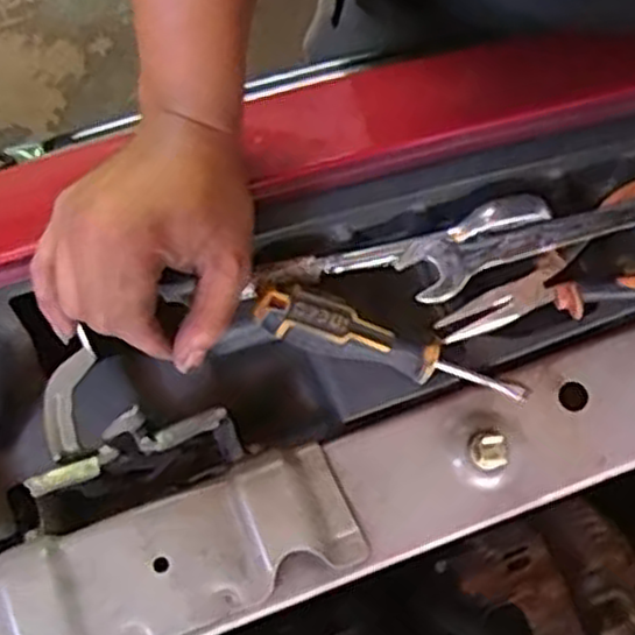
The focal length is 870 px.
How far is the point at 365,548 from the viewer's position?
44.7 cm

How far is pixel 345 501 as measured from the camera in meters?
0.45

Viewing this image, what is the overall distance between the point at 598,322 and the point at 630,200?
0.225 ft

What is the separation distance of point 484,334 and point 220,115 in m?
0.18

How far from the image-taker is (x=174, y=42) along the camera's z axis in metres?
0.40

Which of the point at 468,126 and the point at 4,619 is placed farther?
the point at 468,126

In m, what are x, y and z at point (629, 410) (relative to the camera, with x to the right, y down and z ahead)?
(0.165, 0.049, 0.462)

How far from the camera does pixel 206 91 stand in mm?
411

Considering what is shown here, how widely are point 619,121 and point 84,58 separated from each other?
3.347ft

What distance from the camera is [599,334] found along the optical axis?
0.47 meters

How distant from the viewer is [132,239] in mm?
386

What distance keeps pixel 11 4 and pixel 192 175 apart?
109.1 centimetres

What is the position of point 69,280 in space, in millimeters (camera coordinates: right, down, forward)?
(-120, -18, 418)

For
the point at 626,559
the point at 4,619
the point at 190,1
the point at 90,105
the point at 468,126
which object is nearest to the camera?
the point at 190,1

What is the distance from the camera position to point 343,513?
0.45 metres

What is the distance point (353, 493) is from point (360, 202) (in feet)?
0.50

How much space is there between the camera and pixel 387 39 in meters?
0.62

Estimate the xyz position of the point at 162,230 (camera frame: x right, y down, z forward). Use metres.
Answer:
(-0.071, -0.040, 0.394)

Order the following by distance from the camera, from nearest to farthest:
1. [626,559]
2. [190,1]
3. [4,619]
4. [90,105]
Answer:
1. [190,1]
2. [4,619]
3. [626,559]
4. [90,105]

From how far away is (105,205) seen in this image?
39.7cm

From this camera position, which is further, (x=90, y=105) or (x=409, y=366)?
(x=90, y=105)

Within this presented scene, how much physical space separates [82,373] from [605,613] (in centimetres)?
34.3

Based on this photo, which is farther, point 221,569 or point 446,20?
point 446,20
